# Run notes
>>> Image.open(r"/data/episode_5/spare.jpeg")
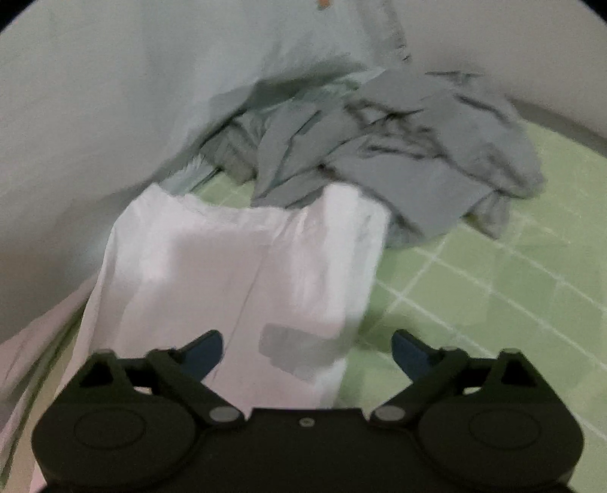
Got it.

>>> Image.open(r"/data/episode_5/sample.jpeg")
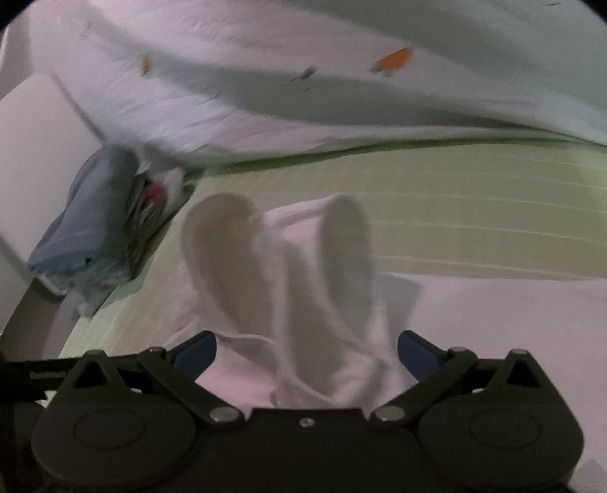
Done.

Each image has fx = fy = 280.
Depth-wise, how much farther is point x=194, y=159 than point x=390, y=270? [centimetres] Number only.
25.4
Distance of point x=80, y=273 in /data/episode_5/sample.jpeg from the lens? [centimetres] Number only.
33.5
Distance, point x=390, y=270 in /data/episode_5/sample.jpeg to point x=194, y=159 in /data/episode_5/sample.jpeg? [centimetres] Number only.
44.5
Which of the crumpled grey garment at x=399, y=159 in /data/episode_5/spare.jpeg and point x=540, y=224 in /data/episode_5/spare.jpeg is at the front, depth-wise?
point x=540, y=224 in /data/episode_5/spare.jpeg
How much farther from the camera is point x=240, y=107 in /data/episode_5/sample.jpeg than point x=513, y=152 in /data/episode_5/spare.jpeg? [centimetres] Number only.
21.3
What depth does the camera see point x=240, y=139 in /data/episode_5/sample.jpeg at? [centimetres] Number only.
43.3
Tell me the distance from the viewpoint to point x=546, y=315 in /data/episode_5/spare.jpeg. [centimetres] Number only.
12.9
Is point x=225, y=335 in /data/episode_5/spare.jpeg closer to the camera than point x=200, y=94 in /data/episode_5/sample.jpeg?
Yes.
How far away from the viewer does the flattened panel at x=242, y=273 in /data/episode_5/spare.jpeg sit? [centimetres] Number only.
23.7
